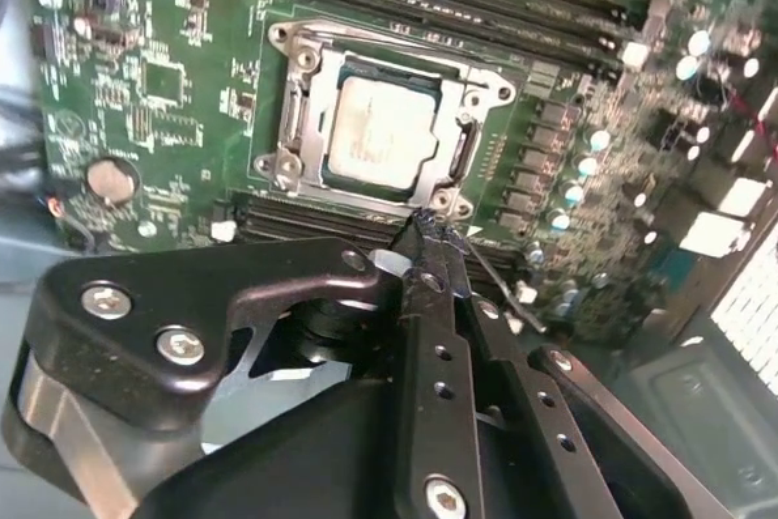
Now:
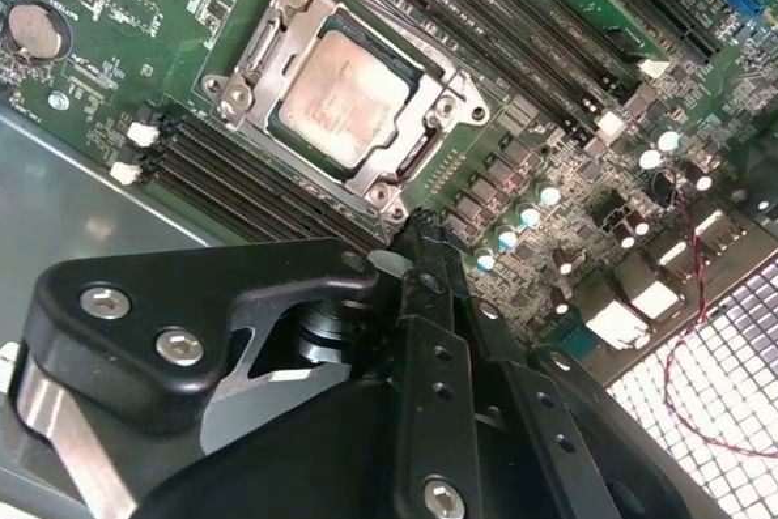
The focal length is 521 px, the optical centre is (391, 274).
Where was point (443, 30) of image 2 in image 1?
[445, 34]
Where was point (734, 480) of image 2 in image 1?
out of view
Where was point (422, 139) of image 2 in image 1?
[462, 136]
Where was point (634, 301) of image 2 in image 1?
[720, 206]
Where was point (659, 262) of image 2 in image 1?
[732, 159]
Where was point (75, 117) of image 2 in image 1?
[163, 236]
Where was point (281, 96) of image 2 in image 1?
[325, 150]
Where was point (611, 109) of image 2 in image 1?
[630, 39]
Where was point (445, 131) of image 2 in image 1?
[480, 121]
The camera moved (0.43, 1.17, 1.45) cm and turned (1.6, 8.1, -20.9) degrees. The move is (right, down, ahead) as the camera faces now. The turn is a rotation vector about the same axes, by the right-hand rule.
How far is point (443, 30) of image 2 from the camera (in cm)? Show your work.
Same point in image 1: (445, 34)
Lens distortion: small
With the camera's turn undone = (445, 34) rotated by (-1.6, -8.1, 20.9) degrees = (450, 76)
Shift in y = 76 - 30 = 46 px
Pixels from centre = 76 - 274 = -198 px
Depth = (focal length · move down - pixels from centre · move ahead) / shift = (521 · 1.17 - (-198) · 1.45) / 46 = (609.57 - (-287.1)) / 46 = 896.67 / 46 = 19.5 cm
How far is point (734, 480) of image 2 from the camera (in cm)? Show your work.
Same point in image 1: out of view, so can't triangulate
Depth ≈ 16.2 cm
